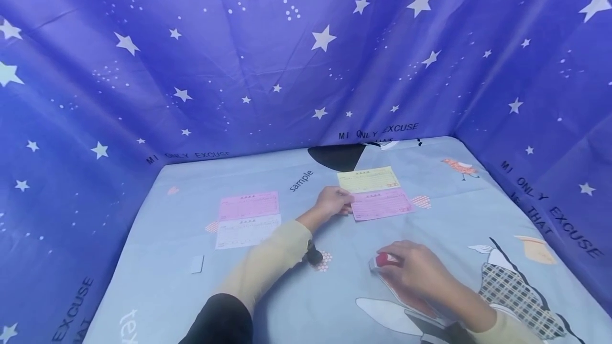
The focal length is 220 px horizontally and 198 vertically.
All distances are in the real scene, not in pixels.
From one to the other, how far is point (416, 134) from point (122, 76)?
2.665ft

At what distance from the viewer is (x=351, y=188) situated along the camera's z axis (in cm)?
63.7

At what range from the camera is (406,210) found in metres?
0.582

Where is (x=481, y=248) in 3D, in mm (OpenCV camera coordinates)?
(403, 191, 504)

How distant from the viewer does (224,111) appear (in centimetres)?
56.8

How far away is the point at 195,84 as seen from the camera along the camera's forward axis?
50.5 centimetres

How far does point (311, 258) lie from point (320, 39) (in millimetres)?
502

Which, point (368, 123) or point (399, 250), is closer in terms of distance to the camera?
point (399, 250)

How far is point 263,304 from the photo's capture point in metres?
0.464

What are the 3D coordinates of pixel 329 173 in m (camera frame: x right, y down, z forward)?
(0.080, 0.005, 0.684)

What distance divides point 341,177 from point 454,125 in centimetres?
42.6

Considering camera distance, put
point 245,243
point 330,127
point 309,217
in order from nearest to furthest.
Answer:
point 309,217, point 245,243, point 330,127

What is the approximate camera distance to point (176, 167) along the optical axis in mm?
759

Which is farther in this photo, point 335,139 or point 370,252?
point 335,139

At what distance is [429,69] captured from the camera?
1.791 ft

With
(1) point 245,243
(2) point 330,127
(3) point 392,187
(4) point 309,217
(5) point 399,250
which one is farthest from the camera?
(2) point 330,127

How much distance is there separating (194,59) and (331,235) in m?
0.532

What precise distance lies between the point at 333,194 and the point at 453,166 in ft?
1.275

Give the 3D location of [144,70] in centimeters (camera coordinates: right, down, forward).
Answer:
(-34.8, -24.7, 48.7)

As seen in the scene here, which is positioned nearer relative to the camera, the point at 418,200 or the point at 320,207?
the point at 320,207

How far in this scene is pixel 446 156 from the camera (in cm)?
67.8

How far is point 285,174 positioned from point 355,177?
0.215 meters

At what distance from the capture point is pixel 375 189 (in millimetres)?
628
